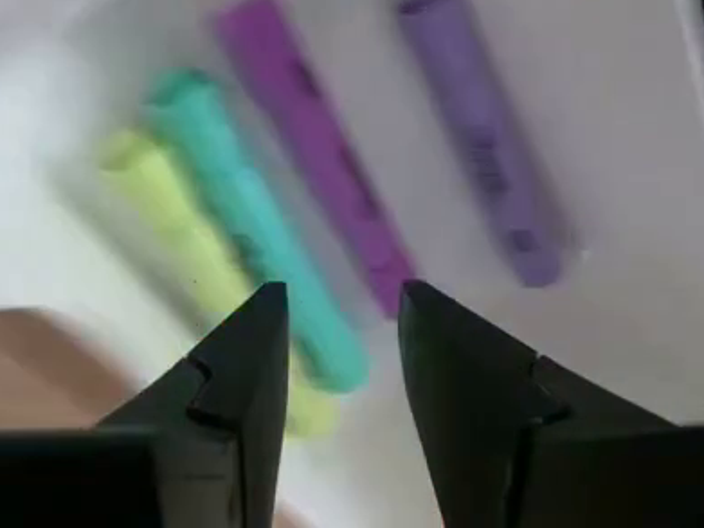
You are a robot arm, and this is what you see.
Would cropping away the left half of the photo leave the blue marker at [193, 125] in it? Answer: no
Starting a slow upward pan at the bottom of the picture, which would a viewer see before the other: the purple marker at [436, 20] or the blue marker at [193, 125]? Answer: the blue marker
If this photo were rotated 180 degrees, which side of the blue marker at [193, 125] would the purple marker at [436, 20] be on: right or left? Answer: left
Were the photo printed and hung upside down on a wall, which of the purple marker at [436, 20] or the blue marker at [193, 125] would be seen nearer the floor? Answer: the purple marker
